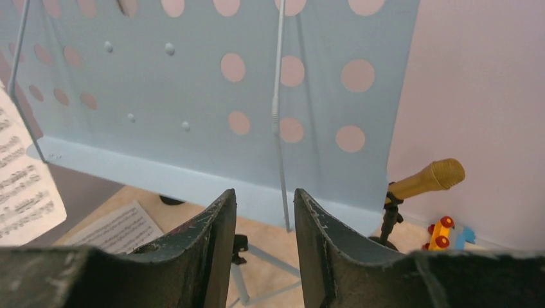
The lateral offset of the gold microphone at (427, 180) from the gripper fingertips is 10.0 inches to the right.
